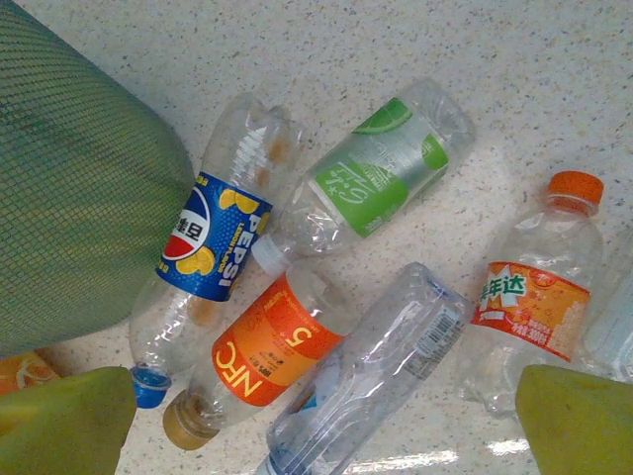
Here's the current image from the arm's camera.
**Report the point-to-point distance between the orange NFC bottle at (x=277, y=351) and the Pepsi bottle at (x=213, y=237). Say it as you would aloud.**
Eight centimetres.

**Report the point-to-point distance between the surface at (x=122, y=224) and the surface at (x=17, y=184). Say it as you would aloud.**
Seven centimetres.

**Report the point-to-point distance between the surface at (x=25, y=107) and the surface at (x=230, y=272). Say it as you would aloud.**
Fifteen centimetres.

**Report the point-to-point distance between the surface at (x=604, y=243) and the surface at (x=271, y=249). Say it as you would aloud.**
Twenty-two centimetres.

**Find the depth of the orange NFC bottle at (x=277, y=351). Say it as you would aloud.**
Twenty-three centimetres.

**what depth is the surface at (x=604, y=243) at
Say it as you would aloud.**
Twenty-six centimetres.

